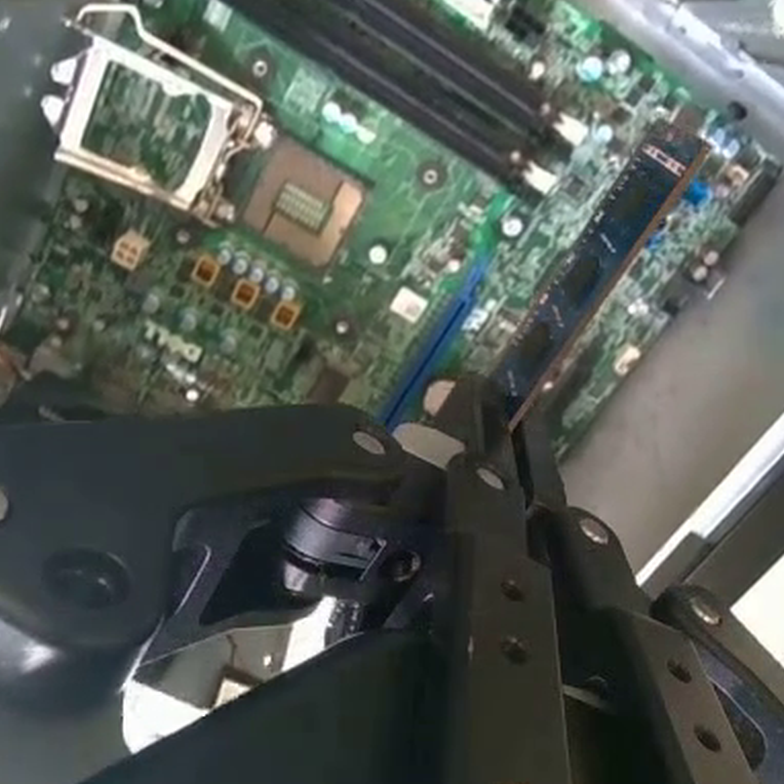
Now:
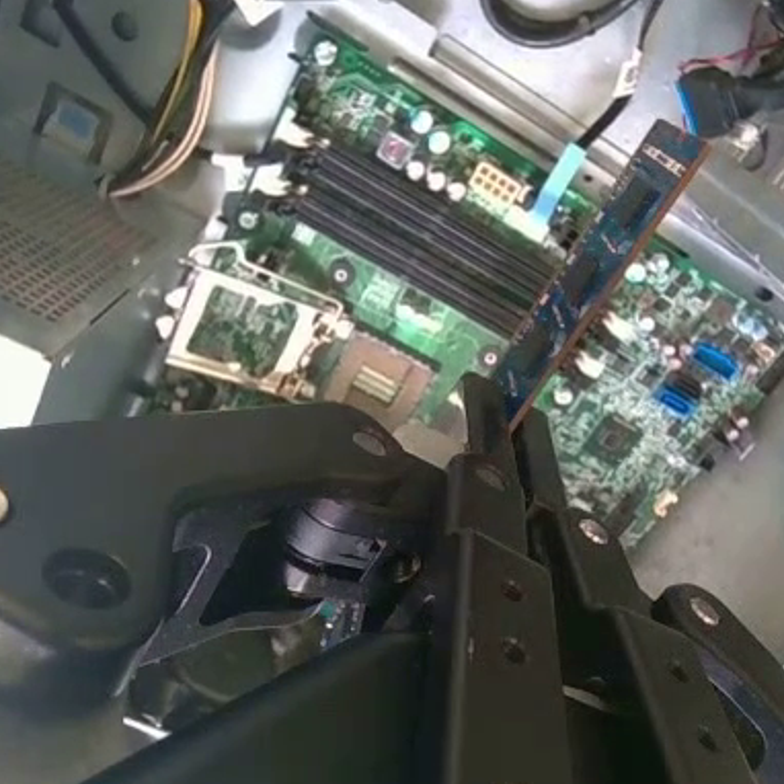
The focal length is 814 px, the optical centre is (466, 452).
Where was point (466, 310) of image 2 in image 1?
[404, 116]
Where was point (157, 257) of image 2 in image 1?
[31, 2]
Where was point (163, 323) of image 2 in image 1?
[50, 105]
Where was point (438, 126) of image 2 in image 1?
out of view
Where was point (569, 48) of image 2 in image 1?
out of view
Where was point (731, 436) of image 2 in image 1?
[699, 275]
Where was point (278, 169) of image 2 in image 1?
out of view
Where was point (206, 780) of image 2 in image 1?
on the gripper
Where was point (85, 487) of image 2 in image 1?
on the gripper
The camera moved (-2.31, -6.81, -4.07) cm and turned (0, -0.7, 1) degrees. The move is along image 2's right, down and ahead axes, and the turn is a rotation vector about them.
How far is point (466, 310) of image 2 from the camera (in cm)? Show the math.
In image 1: (404, 116)
Lens distortion: small
Without the rotation = (404, 116) rotated by (0, 0.7, -1) degrees = (408, 117)
Disparity in y = 117 - 310 = -193 px
Pixels from centre = 117 - 452 = -335 px
Depth = (focal length * move down - pixels from centre * move ahead) / disparity = (814 * (-6.81) - (-335) * (-4.07)) / (-193) = (-5543.34 - 1363.45) / (-193) = -6906.79 / (-193) = 35.8 cm
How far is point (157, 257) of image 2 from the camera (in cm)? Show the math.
In image 1: (31, 2)
Lens distortion: small
Without the rotation = (31, 2) rotated by (0, 0.7, -1) degrees = (36, 12)
Disparity in y = 12 - 257 = -245 px
Pixels from centre = 12 - 452 = -440 px
Depth = (focal length * move down - pixels from centre * move ahead) / disparity = (814 * (-6.81) - (-440) * (-4.07)) / (-245) = (-5543.34 - 1790.8) / (-245) = -7334.14 / (-245) = 29.9 cm
